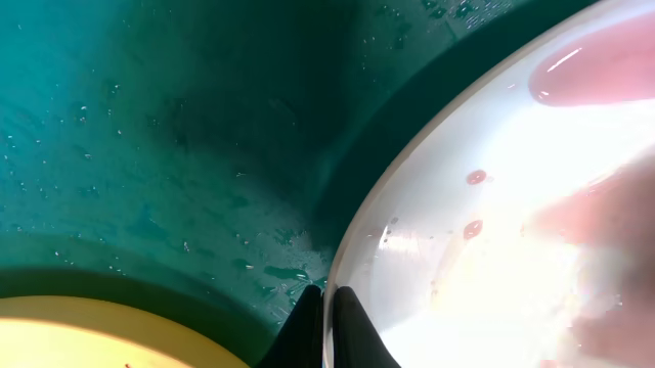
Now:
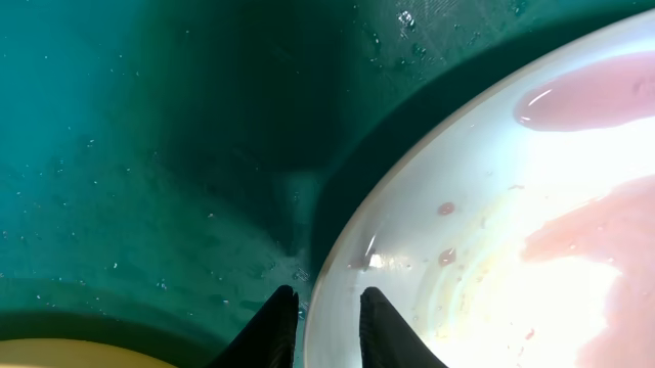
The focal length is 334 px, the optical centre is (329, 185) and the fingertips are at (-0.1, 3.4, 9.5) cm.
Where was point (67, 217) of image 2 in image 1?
[89, 169]
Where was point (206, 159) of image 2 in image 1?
[238, 112]
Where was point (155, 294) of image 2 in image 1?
[176, 256]
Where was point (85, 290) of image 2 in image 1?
[105, 249]
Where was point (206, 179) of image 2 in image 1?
[237, 133]
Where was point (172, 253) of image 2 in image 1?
[197, 212]
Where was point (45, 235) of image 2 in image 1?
[65, 188]
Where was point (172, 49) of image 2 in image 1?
out of view
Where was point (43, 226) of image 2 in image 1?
[63, 178]
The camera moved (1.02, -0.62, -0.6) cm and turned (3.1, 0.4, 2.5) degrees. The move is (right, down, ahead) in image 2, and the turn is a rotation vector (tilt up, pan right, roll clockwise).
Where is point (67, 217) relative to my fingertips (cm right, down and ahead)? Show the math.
Match in image 1: (89, 169)
Lens distortion: small
Without the rotation = (89, 169) rotated by (-3.1, -0.4, -2.5) degrees = (85, 198)
Shift in y = 198 − 217 = -19 px
Pixels from centre = 198 − 185 = 13 px
Depth = (focal length × move down − pixels from centre × move ahead) / shift = (334 × (-0.62) − 13 × (-0.6)) / (-19) = (-207.08 − (-7.8)) / (-19) = -199.28 / (-19) = 10.5 cm
Right of the camera ≈ -8.4 cm
Down from the camera ≈ 1.0 cm
Offset = (right, down, depth) − fingertips = (-8.4, 1.0, 10.5) − (-0.1, 3.4, 9.5) = (-8.3, -2.4, 1.0) cm
Is that point where the fingertips would close? no
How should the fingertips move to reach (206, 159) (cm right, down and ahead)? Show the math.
Match in image 1: (238, 112)
Lens distortion: small
Without the rotation = (238, 112) rotated by (-3.1, -0.4, -2.5) degrees = (234, 135)
Shift in x = 234 − 206 = 28 px
Pixels from centre = 234 − 329 = -95 px
Depth = (focal length × move right − pixels from centre × move ahead) / shift = (334 × 1.02 − (-95) × (-0.6)) / 28 = (340.68 − 57) / 28 = 283.68 / 28 = 10.1 cm
Right of the camera = (x − centre x) × depth / focal length = (206 − 329) × 10.1 / 334 = -3.7 cm
Down from the camera = (y − centre y) × depth / focal length = (159 − 185) × 10.1 / 334 = -0.8 cm
Offset = (right, down, depth) − fingertips = (-3.7, -0.8, 10.1) − (-0.1, 3.4, 9.5) = (-3.6, -4.2, 0.6) cm
Is that point where the fingertips would close? no
